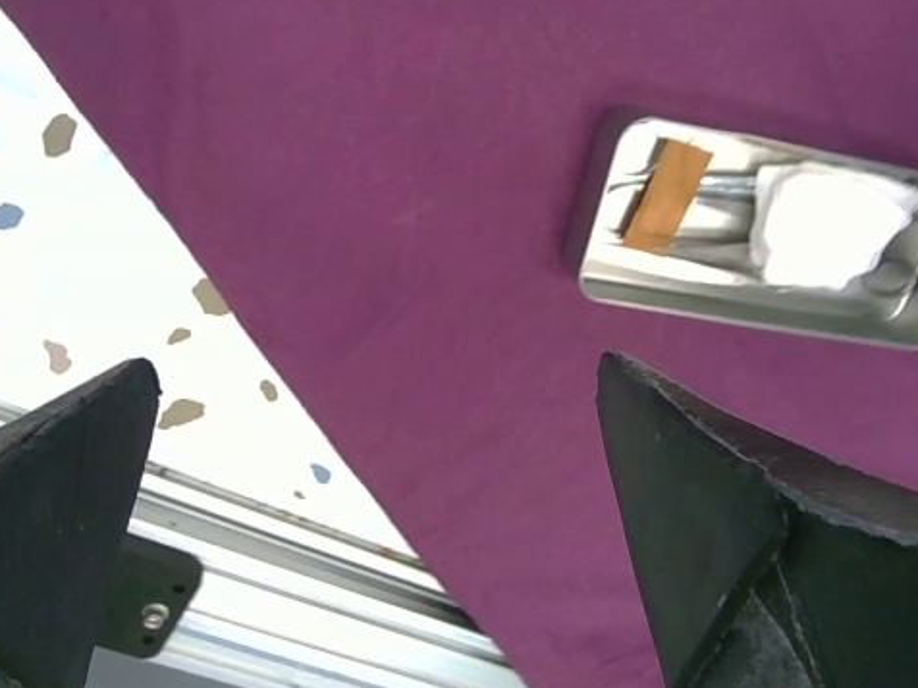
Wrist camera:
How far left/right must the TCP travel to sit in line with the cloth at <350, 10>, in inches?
0.8 inches to the left

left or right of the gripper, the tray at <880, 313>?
right

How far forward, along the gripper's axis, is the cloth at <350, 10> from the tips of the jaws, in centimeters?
approximately 20.4 centimeters

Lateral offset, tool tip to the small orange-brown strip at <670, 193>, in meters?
0.130 meters to the right

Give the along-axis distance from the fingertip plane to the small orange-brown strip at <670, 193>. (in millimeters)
approximately 178 millimeters

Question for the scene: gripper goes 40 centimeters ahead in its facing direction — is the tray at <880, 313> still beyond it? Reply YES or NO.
NO

